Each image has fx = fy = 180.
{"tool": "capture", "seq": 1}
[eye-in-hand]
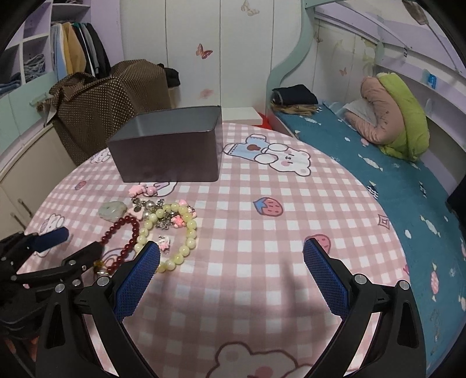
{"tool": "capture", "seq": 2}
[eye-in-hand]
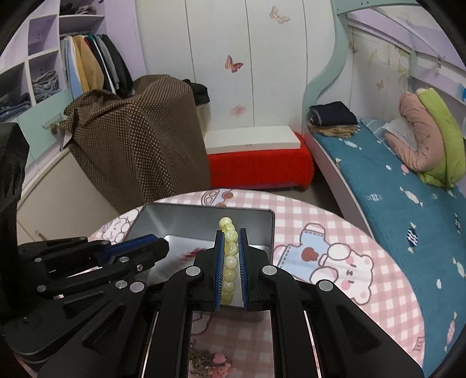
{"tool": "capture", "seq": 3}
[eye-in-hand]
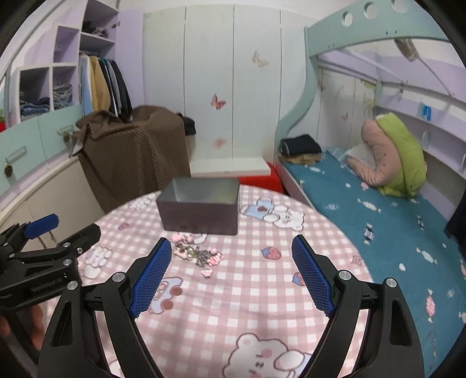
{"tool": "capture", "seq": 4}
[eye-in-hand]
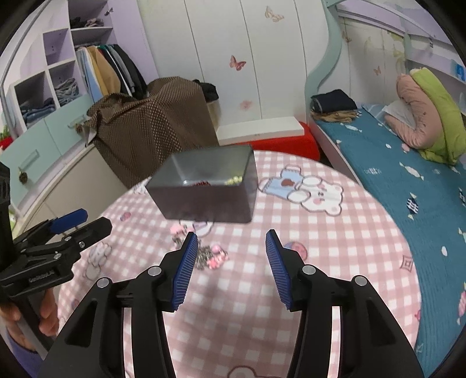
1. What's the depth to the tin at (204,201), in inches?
8.9 inches
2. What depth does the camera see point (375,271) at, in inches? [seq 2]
6.0 inches
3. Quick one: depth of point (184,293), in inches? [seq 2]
2.5 inches
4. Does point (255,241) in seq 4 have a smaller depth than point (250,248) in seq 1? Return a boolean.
False
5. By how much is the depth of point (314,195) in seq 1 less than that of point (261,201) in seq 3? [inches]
8.2 inches
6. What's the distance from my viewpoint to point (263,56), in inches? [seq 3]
45.3 inches
